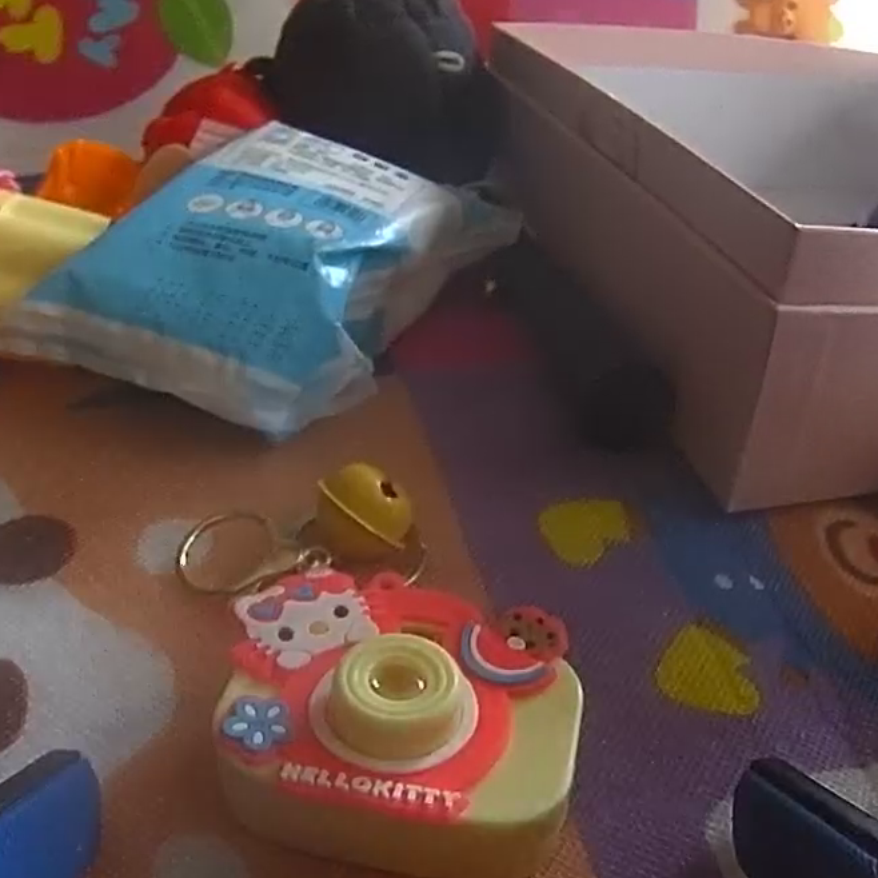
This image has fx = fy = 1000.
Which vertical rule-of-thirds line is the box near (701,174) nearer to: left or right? Right.
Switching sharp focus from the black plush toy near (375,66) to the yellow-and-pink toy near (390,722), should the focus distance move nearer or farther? Nearer.
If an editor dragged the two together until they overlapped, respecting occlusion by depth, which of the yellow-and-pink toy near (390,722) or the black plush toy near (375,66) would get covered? The black plush toy.
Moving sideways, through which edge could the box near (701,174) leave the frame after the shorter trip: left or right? Right.
